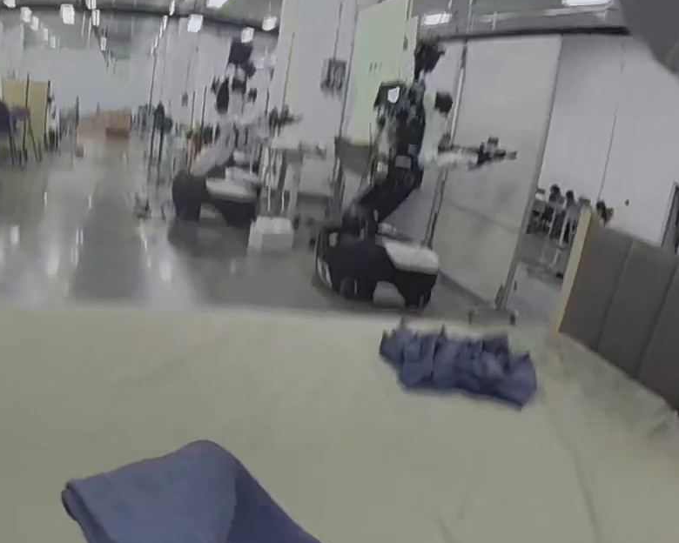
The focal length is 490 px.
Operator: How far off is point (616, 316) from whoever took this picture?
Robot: approximately 132 cm
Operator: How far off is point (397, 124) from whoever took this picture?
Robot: approximately 291 cm
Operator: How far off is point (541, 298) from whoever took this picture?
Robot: approximately 449 cm
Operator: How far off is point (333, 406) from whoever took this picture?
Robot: approximately 75 cm
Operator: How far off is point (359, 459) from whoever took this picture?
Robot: approximately 63 cm
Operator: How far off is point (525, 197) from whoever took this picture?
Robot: approximately 306 cm
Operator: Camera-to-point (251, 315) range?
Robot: approximately 104 cm
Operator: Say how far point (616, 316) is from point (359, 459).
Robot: approximately 104 cm
